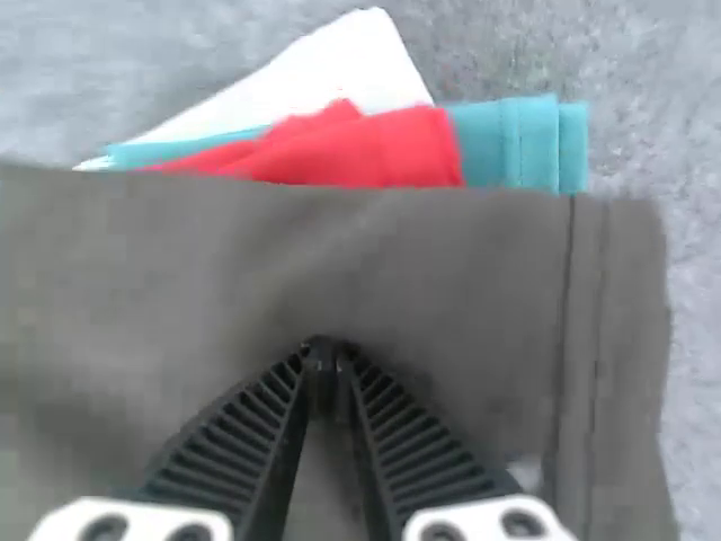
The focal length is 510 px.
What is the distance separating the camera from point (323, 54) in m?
0.204

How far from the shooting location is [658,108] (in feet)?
0.677

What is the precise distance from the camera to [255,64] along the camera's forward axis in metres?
0.206

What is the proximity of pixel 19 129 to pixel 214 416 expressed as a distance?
18.0 centimetres

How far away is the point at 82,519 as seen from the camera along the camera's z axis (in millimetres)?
70

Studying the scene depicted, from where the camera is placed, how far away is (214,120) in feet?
0.678

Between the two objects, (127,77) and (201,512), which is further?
(127,77)

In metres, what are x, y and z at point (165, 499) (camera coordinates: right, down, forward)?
(-0.029, 0.036, 0.080)

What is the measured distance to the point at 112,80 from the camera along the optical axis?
8.23 inches

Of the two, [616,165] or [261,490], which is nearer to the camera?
[261,490]

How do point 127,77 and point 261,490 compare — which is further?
point 127,77

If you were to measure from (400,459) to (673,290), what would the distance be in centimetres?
16.9

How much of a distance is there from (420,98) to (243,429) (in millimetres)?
149

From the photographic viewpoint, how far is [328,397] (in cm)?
12.4

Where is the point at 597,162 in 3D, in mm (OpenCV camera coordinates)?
(98, -41, 208)

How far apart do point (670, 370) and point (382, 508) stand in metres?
0.176

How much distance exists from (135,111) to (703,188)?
231 mm

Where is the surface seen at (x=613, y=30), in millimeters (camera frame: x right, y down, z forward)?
(104, -94, 207)

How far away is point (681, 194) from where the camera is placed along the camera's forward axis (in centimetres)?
20.6

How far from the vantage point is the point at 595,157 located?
20.8cm

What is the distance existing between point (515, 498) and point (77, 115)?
214 millimetres
